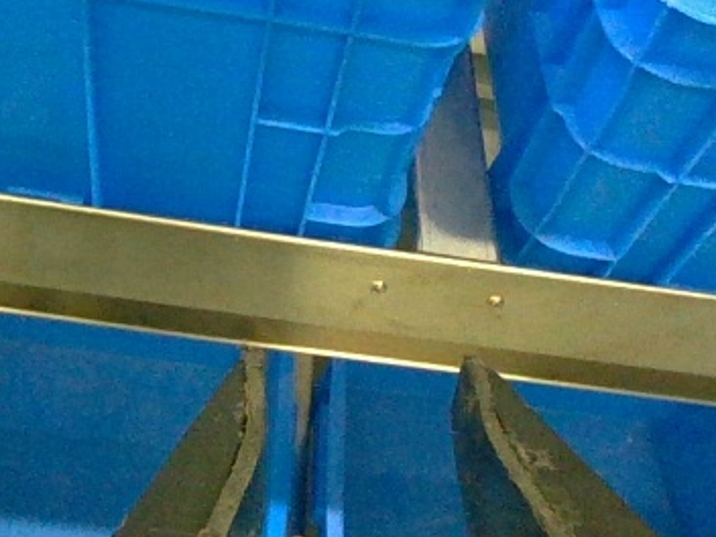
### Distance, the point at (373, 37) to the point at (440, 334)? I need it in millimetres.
around 184 mm

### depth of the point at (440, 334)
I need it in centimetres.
around 41.9 cm

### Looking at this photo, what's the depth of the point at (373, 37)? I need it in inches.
around 10.9 in

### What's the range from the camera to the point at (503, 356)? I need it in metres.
around 0.434 m

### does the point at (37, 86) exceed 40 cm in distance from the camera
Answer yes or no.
no

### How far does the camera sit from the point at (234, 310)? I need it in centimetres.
around 40.6 cm

